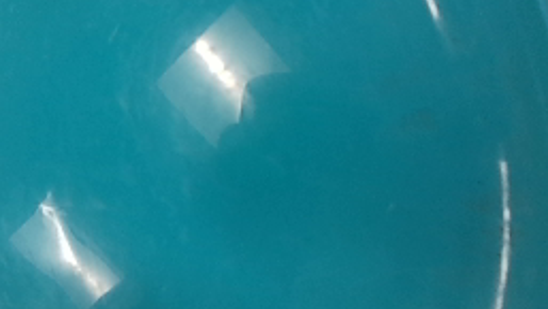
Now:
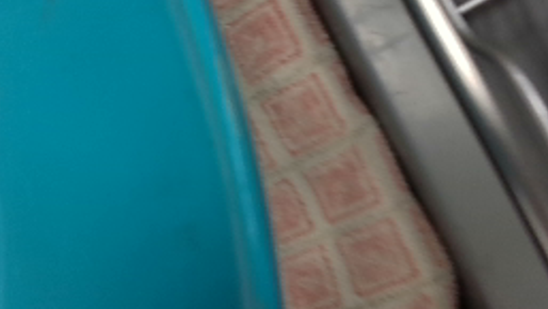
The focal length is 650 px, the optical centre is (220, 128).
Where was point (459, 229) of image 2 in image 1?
out of view
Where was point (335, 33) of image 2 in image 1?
out of view
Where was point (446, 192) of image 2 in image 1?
out of view
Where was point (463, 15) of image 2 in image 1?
out of view
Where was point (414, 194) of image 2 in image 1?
out of view
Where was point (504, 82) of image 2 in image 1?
out of view
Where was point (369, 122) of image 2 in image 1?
out of view
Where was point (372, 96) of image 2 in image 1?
out of view
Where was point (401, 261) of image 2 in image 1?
out of view
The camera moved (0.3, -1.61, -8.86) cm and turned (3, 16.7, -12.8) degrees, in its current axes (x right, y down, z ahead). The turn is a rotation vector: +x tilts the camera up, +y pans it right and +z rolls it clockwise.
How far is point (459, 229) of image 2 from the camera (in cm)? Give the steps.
In image 1: out of view, so can't triangulate
Depth ~ 15.9 cm
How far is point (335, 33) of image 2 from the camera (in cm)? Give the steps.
In image 1: out of view, so can't triangulate
Depth ~ 16.9 cm
